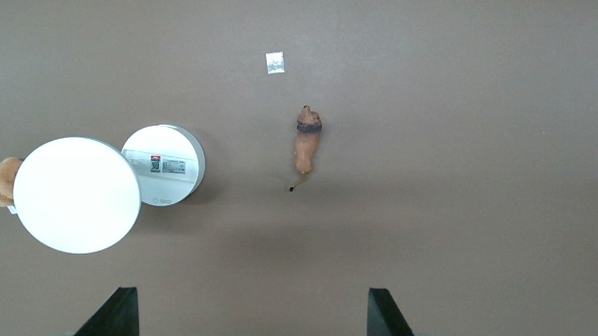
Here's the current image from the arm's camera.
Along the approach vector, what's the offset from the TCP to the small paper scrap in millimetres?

408 mm

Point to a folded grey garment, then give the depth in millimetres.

I can't tell, because I don't see any folded grey garment.

